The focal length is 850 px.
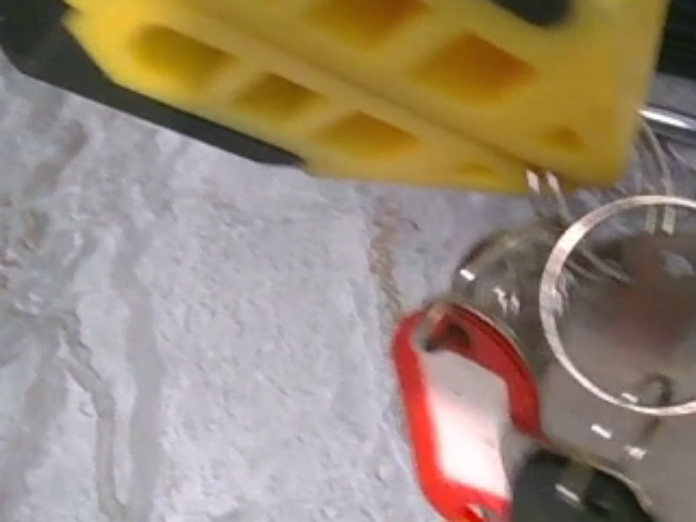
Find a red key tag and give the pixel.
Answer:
(468, 433)

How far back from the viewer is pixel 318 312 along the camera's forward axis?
32.4 centimetres

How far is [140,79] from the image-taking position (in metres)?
0.086

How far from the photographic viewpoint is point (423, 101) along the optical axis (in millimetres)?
82

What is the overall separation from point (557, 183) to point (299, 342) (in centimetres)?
22.4

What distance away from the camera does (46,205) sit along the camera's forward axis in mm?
401

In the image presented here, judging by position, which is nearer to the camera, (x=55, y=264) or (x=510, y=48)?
(x=510, y=48)

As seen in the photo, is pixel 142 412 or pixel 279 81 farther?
pixel 142 412

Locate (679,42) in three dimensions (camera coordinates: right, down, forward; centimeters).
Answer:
(14.1, -9.3, 36.6)

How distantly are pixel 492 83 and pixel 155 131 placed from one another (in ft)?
1.211

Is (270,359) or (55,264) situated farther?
(55,264)

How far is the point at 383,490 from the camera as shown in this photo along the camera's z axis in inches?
10.50

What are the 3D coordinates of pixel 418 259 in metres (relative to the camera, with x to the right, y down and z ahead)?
(0.027, 0.000, 0.333)

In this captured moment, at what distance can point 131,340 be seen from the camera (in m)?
0.329

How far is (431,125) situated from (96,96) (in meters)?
0.036

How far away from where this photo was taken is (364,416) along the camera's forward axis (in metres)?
0.287

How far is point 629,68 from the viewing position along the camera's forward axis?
0.081 m

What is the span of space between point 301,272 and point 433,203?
0.208 ft
